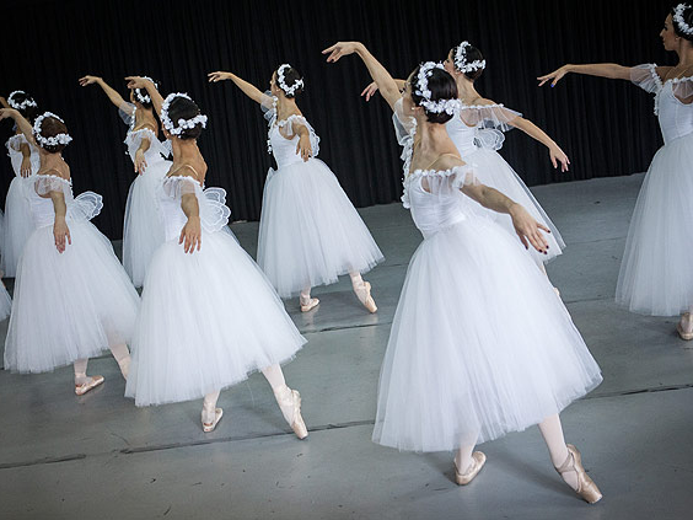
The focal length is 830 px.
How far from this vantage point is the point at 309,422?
3586 millimetres

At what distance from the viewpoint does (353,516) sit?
2.75 m

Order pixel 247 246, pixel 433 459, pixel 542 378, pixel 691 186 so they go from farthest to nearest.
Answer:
1. pixel 247 246
2. pixel 691 186
3. pixel 433 459
4. pixel 542 378

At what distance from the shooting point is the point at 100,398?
430cm

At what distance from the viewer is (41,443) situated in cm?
382

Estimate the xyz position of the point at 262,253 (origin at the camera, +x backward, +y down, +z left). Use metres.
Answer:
(-5.40, -0.04, 0.55)

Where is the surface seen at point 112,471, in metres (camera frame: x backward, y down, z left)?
(-3.40, 0.87, 0.96)

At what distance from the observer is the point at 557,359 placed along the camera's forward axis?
8.56 feet

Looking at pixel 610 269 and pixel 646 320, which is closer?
pixel 646 320

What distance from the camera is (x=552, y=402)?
253cm

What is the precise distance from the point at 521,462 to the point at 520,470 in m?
0.06

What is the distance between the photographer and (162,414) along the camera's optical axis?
396 cm

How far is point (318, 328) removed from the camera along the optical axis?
4924 mm

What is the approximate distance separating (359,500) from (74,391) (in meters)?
2.24

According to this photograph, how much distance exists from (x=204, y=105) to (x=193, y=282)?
236 inches

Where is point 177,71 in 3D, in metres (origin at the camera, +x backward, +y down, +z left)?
(-9.07, -2.06, 1.85)

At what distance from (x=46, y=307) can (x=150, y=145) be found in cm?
201

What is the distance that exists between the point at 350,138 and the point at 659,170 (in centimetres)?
541

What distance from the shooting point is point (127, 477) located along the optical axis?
3.32 m

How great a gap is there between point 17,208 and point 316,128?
329 cm

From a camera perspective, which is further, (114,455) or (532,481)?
(114,455)

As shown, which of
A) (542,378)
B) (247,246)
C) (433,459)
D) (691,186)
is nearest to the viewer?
(542,378)

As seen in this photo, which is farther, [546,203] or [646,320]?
[546,203]
